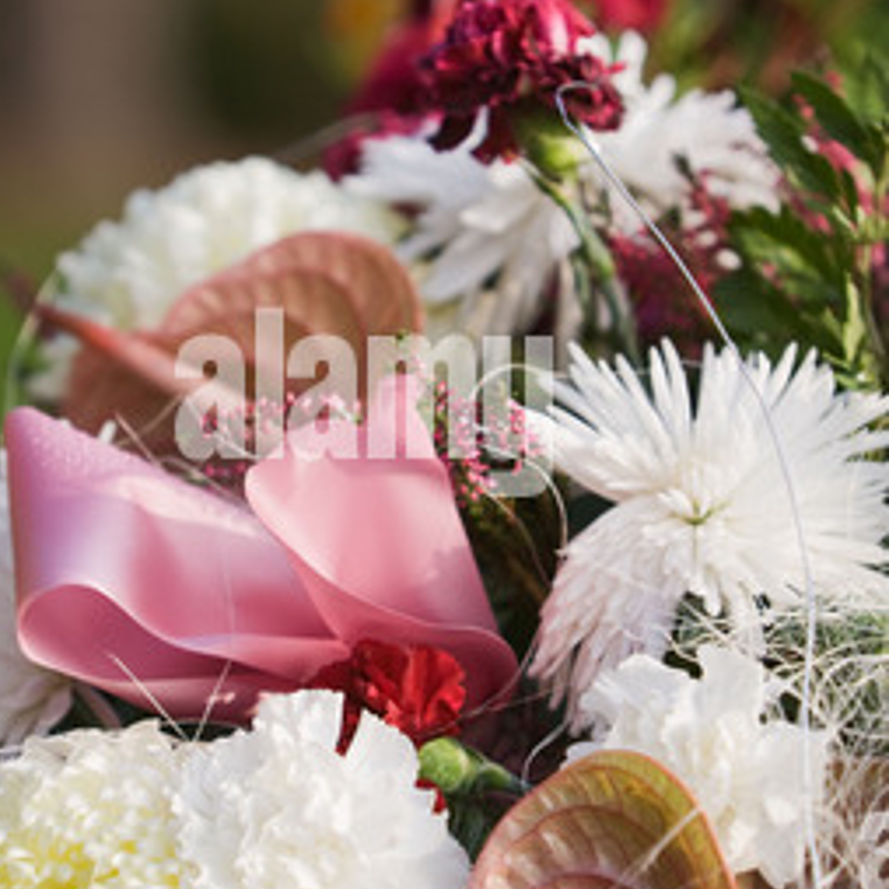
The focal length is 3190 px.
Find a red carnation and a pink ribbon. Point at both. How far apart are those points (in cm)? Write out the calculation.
Red carnation: pixel (516, 68), depth: about 94.9 cm
Pink ribbon: pixel (243, 565), depth: about 91.3 cm
Offset across the image: about 16.7 cm
Depth offset = 94.9 - 91.3 = 3.6 cm
Total distance = sqrt(offset across the image^2 + depth offset^2) = sqrt(16.7^2 + 3.6^2) = 17.1 cm
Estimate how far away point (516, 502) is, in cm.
92.1
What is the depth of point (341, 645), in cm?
89.8
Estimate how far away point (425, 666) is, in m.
0.871
